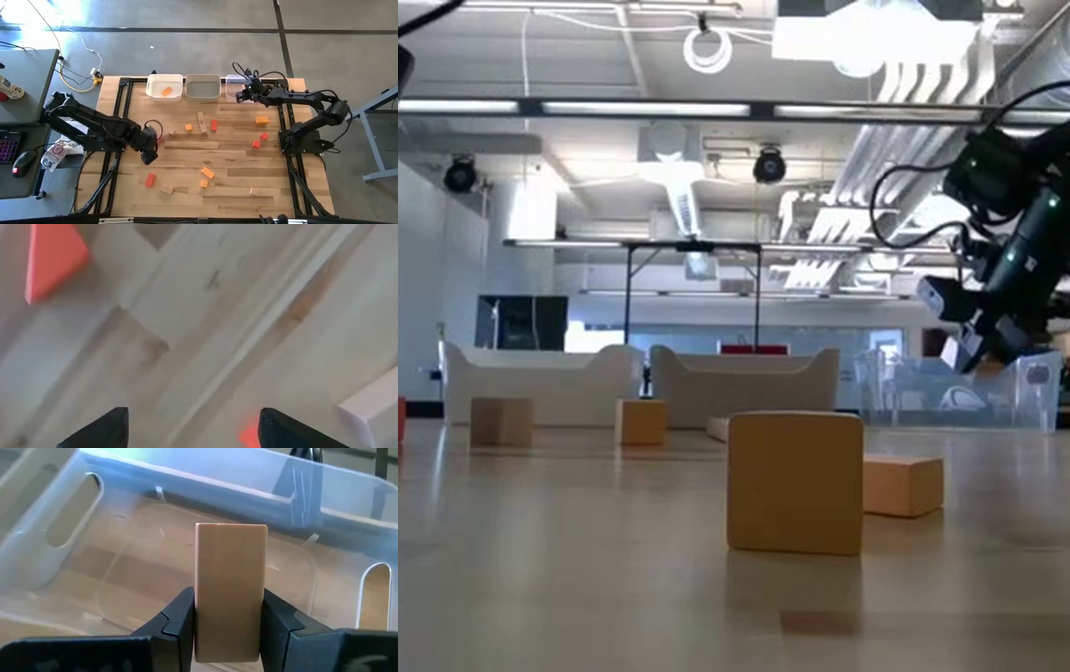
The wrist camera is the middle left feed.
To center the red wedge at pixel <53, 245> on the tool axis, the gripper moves 67 mm left and 58 mm up.
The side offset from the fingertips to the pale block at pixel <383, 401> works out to 137 mm right.
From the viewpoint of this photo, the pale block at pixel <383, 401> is 221 mm away.
